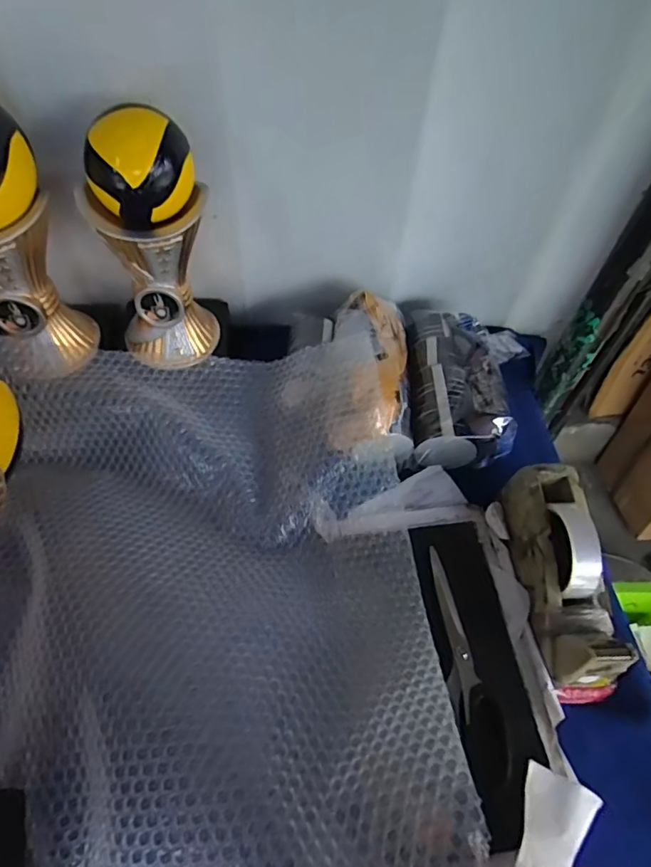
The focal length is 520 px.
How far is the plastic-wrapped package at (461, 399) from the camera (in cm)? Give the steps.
Endpoints: (448, 312), (458, 469)
Actual size: about 20.7 cm
Apparent size = sqrt((458 - 448)^2 + (469 - 312)^2) = 157 px
Distance = focal length * actual size / apparent size = 520 * 20.7 / 157 = 68.6 cm
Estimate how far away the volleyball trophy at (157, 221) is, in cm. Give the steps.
Endpoints: (111, 107), (199, 363)
Actual size: about 30.6 cm
Apparent size = sqrt((199 - 111)^2 + (363 - 107)^2) = 271 px
Distance = focal length * actual size / apparent size = 520 * 30.6 / 271 = 58.7 cm
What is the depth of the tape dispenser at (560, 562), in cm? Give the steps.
Endpoints: (530, 467), (600, 686)
Actual size: about 23.0 cm
Apparent size = sqrt((600 - 530)^2 + (686 - 467)^2) = 230 px
Distance = focal length * actual size / apparent size = 520 * 23.0 / 230 = 52.0 cm
